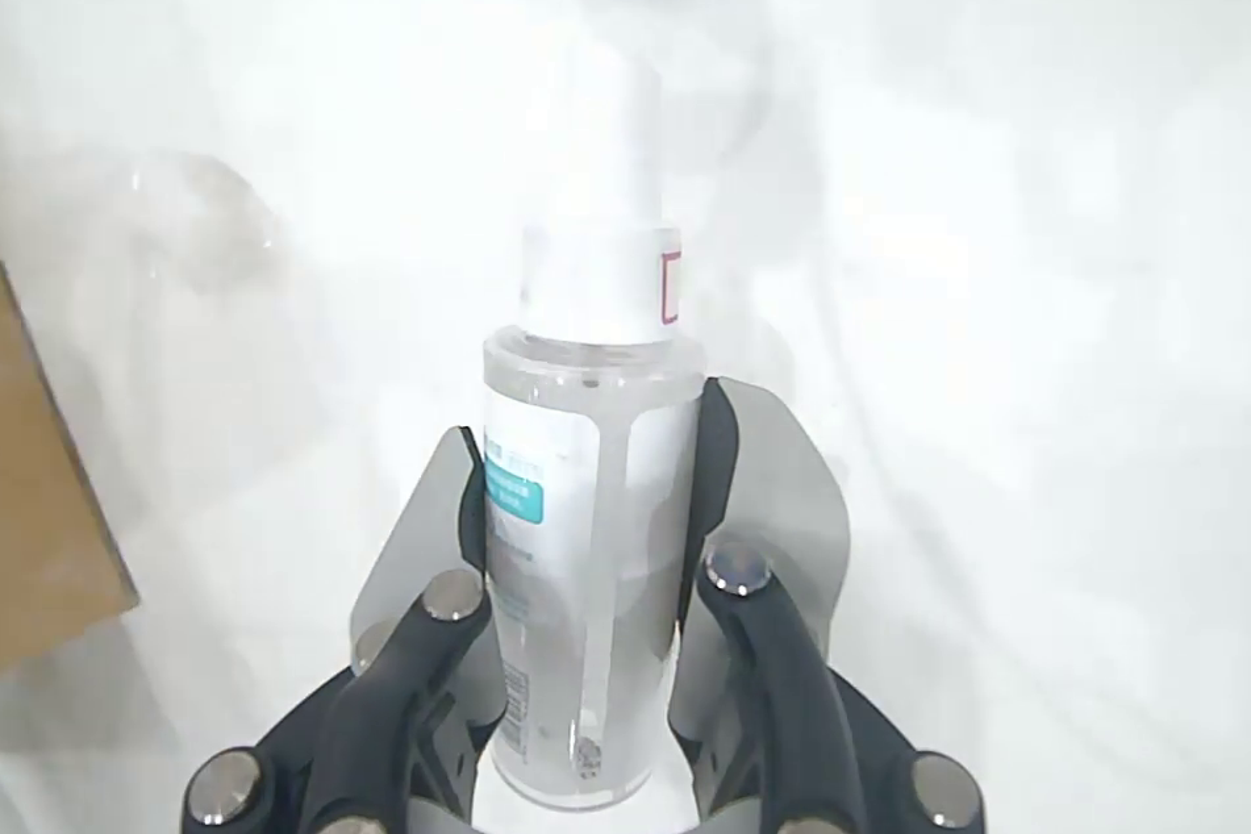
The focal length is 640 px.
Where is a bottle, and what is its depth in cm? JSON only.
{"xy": [593, 387], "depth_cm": 9.1}
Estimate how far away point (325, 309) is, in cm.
22.0
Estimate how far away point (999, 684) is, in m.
0.172
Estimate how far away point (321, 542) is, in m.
0.248
